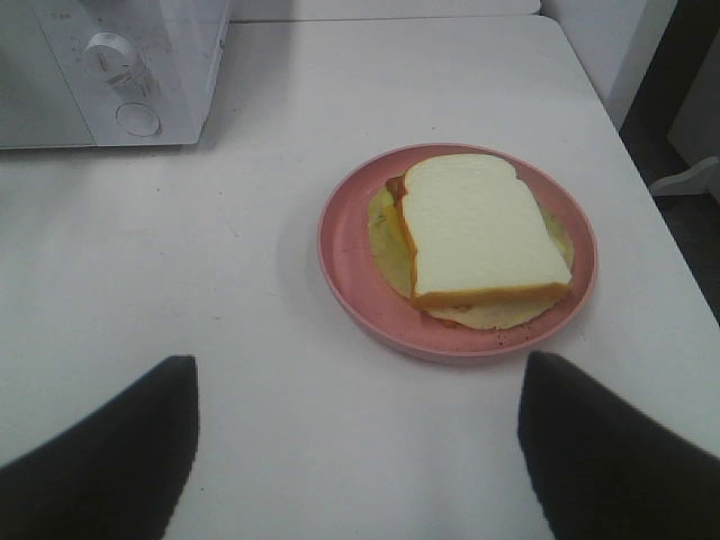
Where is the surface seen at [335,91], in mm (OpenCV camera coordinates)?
(-25, -166, 596)

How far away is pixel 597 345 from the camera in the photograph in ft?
1.322

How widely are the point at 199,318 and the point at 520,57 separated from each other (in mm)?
458

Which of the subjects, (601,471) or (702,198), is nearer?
(601,471)

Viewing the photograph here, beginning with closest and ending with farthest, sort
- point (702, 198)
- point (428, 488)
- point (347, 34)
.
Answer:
1. point (428, 488)
2. point (347, 34)
3. point (702, 198)

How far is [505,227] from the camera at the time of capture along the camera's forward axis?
0.404 m

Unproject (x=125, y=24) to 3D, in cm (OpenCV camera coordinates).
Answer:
(-17.4, -16.7, 42.2)

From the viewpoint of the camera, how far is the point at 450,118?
56.8 cm

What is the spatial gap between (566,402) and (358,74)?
1.842ft

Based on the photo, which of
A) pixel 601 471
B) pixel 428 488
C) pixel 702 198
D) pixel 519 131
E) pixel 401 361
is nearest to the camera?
pixel 601 471

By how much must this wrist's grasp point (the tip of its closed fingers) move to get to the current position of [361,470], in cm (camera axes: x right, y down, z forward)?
(0.1, 10.5, 22.7)

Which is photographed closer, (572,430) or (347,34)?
(572,430)

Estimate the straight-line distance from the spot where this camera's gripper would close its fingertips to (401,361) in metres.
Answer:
0.279

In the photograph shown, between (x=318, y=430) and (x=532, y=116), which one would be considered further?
(x=532, y=116)

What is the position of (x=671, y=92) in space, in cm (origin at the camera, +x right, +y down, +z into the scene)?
(95.1, -47.6, 173.5)

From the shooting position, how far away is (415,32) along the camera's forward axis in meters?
0.671

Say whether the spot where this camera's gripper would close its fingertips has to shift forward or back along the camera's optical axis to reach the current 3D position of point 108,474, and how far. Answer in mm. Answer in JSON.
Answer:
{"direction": "back", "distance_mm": 41}

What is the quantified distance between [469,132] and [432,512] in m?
0.355

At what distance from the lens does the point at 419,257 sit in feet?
1.272

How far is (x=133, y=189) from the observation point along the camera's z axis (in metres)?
0.504

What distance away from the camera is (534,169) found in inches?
18.44

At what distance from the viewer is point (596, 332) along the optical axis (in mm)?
410

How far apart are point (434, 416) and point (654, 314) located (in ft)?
0.615

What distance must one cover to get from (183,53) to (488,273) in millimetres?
307

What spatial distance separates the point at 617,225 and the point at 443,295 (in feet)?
0.645

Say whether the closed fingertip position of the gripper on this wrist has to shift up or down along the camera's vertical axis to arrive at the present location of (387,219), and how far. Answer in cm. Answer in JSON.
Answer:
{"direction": "up", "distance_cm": 5.4}

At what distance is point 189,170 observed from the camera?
0.519 metres
